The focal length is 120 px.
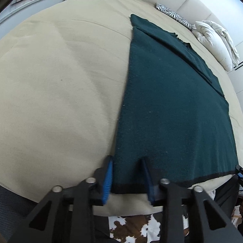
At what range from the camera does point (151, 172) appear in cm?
9.1

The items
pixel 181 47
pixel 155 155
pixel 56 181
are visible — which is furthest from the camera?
pixel 181 47

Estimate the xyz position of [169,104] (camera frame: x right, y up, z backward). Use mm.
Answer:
(83, 31, -188)

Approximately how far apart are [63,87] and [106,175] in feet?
0.357

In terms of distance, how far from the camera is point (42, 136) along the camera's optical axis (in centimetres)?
9.6

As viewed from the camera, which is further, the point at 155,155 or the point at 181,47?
the point at 181,47

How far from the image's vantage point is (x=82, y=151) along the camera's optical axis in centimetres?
11.1

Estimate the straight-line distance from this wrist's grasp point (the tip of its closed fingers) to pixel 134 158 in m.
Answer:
0.012

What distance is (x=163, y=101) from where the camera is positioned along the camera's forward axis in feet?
0.608

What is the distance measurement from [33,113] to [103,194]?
0.107 metres

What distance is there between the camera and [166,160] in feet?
0.496

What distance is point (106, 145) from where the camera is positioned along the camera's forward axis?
0.401 ft

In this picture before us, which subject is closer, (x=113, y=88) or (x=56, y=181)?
(x=56, y=181)

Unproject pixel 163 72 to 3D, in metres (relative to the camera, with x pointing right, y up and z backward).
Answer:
(0.085, 0.103, -0.210)

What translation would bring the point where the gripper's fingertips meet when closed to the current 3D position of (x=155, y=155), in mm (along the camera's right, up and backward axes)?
(40, -2, -19)

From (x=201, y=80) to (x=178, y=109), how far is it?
0.205 m

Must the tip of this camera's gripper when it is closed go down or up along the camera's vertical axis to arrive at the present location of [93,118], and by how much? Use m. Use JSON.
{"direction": "up", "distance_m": 0.047}

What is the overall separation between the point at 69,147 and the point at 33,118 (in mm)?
52

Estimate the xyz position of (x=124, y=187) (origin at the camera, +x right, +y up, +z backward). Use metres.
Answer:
(0.003, -0.075, -0.115)

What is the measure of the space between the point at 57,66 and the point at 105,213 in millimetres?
196

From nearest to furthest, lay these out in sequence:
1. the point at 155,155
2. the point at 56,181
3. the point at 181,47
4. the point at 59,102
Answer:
the point at 56,181 → the point at 59,102 → the point at 155,155 → the point at 181,47

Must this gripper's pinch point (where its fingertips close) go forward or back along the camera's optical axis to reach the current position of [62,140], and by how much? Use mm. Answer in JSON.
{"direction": "back", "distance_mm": 23}

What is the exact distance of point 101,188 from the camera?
6.9cm

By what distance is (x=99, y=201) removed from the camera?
2.40 inches

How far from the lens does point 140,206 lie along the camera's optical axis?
0.113 m

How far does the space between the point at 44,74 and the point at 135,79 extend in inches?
5.37

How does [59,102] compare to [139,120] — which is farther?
[139,120]
